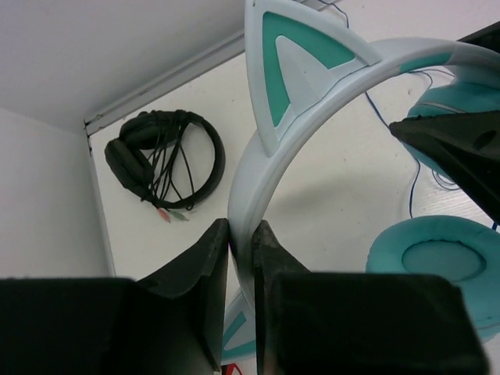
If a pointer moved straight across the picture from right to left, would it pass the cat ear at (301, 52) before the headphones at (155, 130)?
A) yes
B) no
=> A
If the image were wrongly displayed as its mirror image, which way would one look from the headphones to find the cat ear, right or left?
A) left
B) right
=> A
